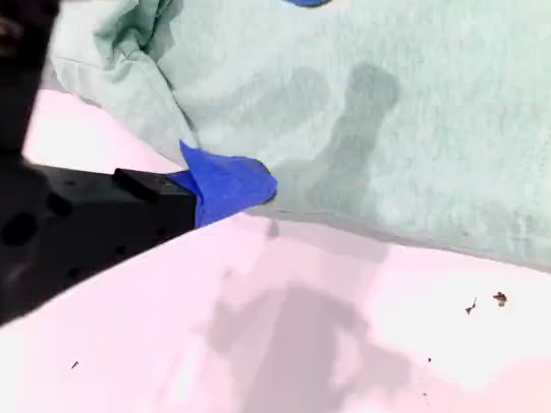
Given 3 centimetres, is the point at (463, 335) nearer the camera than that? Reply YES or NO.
NO.
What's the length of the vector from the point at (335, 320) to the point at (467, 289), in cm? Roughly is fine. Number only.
3
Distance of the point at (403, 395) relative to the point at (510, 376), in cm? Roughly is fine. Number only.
2
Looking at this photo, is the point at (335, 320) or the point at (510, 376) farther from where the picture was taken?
point at (335, 320)
